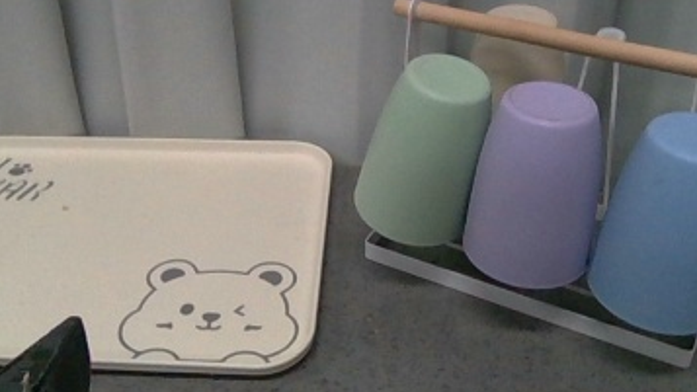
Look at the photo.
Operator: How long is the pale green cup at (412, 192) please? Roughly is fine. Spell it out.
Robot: Five inches.
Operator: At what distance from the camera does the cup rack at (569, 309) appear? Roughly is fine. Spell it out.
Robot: Twenty inches.
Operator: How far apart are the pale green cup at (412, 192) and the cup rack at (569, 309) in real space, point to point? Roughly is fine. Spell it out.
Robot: Five inches.
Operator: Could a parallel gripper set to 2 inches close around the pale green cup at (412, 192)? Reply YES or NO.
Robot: NO.
